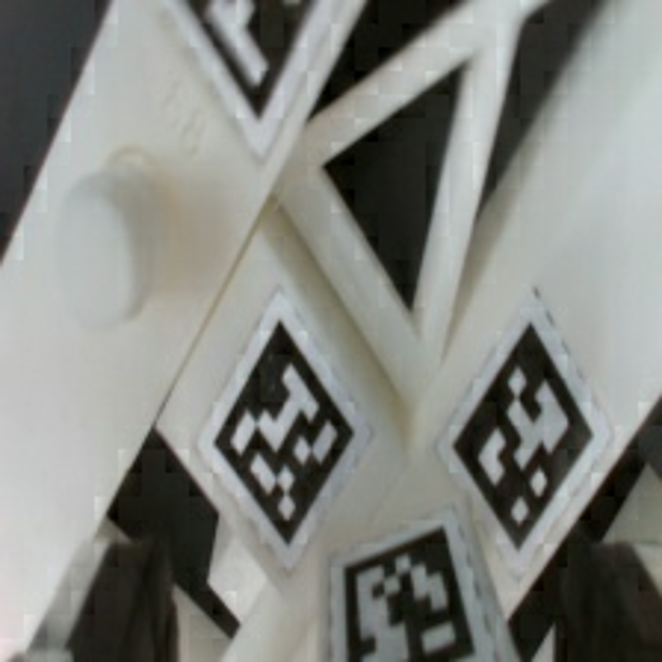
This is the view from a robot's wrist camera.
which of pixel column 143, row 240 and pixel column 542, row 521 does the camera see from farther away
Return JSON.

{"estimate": "pixel column 542, row 521"}

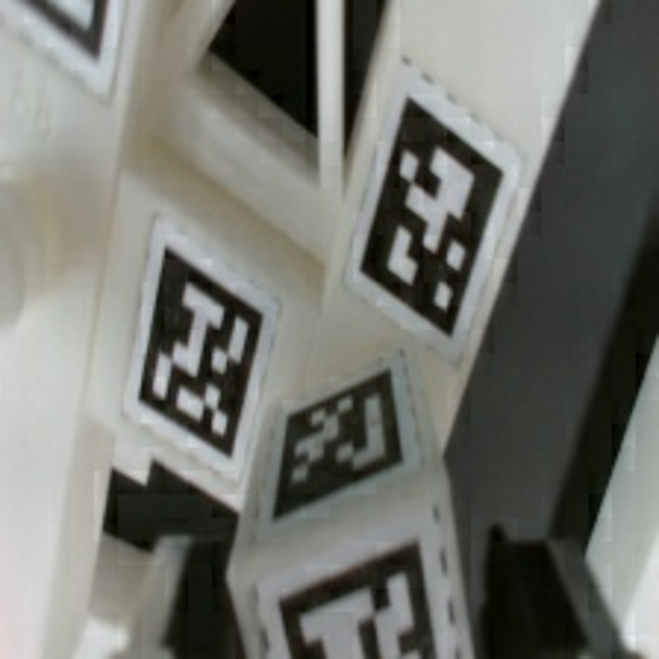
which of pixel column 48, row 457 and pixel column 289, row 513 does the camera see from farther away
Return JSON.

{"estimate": "pixel column 48, row 457"}

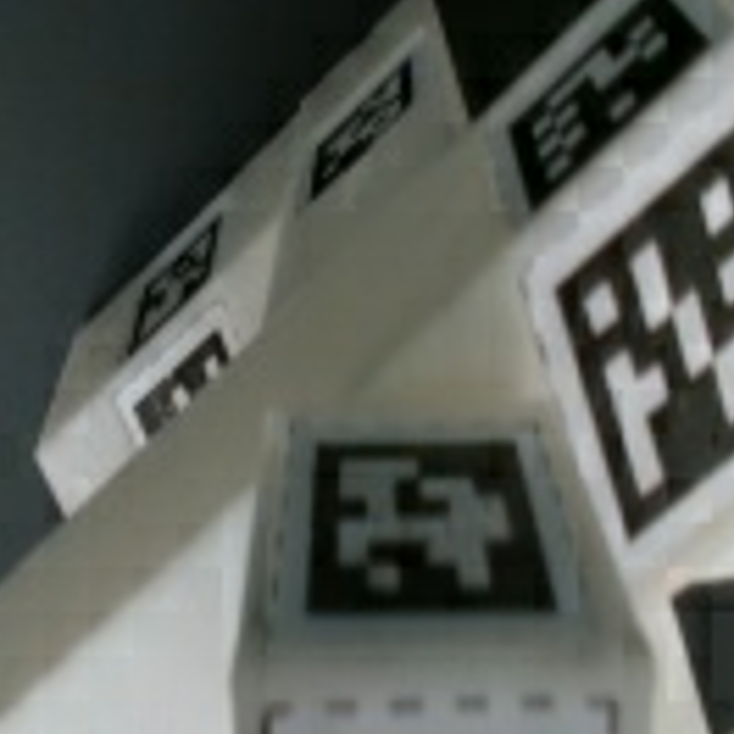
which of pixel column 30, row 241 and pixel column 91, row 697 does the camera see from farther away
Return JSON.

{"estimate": "pixel column 30, row 241"}

